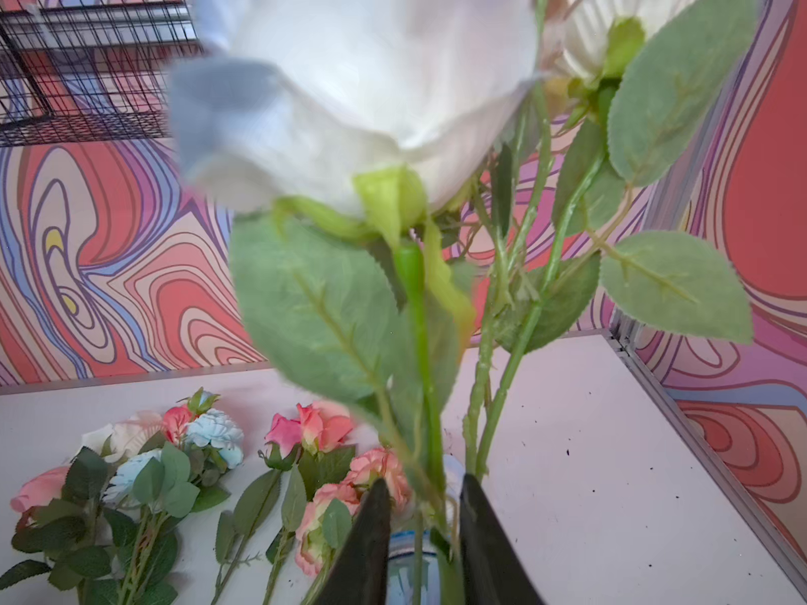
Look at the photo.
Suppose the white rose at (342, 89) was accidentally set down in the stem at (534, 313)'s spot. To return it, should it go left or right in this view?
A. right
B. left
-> B.
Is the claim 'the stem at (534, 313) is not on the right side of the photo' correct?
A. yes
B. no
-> B.
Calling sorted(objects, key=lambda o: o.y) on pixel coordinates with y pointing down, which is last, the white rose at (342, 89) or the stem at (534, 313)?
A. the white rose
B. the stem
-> B.
